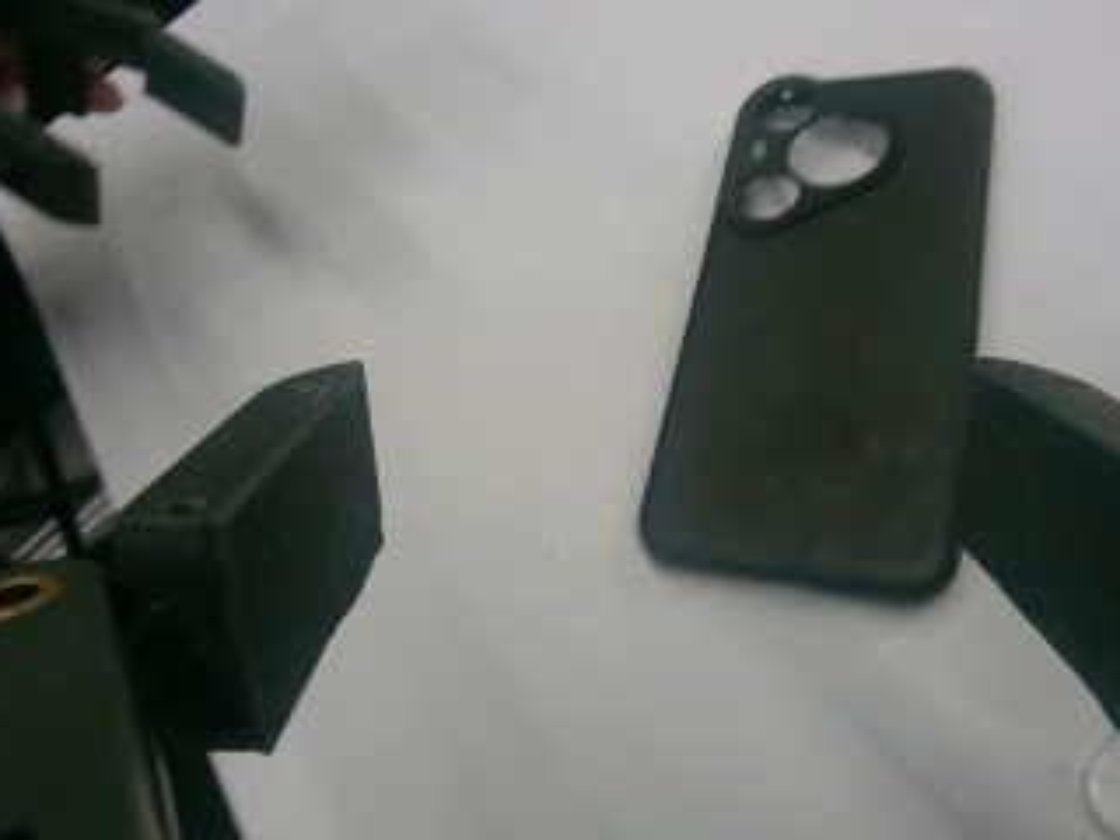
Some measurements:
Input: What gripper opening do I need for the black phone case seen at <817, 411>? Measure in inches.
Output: Approximately 2.9 inches.
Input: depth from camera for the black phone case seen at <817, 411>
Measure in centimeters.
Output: Approximately 19.5 centimeters.
